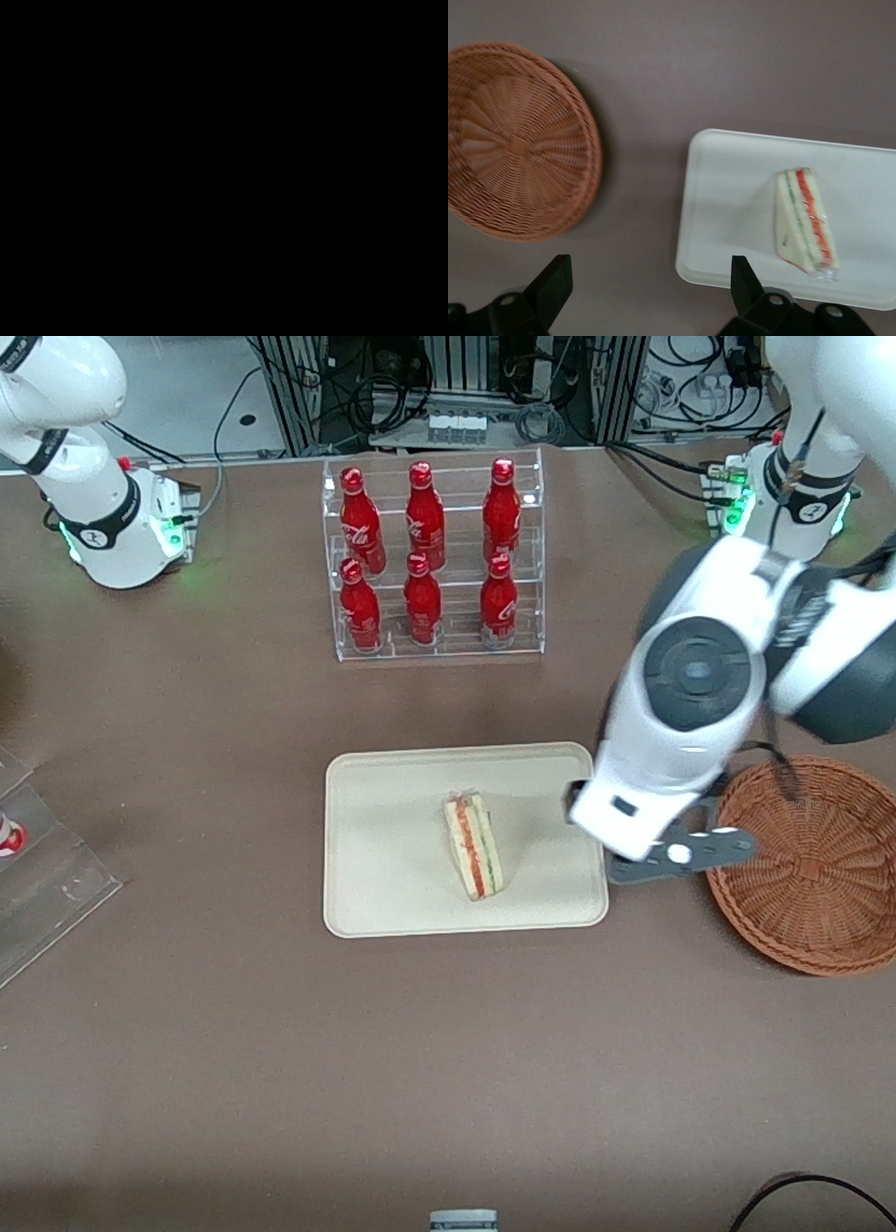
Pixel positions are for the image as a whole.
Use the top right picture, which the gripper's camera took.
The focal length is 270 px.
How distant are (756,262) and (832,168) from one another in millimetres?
193

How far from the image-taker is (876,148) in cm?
38.9

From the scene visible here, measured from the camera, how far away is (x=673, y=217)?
45.0 centimetres

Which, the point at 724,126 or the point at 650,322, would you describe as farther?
the point at 650,322

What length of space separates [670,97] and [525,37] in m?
0.233

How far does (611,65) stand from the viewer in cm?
39.8

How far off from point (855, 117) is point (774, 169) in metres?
0.132

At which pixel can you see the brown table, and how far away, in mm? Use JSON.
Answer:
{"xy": [728, 71], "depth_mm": 385}

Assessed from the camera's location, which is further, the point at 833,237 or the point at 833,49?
the point at 833,237

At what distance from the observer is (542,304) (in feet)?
0.377

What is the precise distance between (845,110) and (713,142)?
0.190m

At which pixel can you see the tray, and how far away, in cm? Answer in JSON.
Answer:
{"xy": [728, 210], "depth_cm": 43.6}

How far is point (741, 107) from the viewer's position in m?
0.396

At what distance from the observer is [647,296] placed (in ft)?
1.622

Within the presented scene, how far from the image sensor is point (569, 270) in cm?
14.6

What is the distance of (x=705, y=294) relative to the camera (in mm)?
481

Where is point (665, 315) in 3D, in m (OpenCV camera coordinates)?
(-0.016, 0.266, 0.501)

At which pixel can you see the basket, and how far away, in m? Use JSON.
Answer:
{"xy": [553, 203], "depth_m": 0.446}

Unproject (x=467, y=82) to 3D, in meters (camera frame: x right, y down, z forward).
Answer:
(-0.307, -0.133, 0.401)

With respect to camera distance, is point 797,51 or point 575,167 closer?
point 797,51
